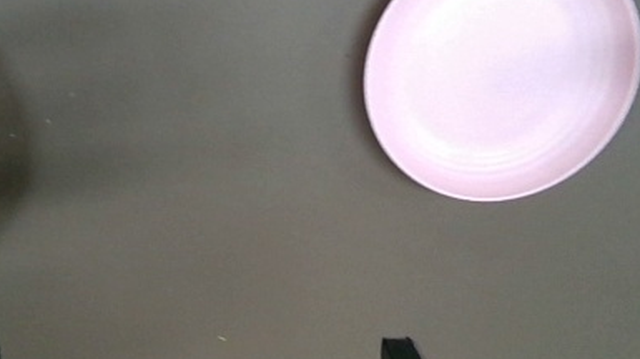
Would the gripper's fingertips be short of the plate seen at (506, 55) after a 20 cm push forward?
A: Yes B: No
A

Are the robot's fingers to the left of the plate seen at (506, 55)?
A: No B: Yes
B

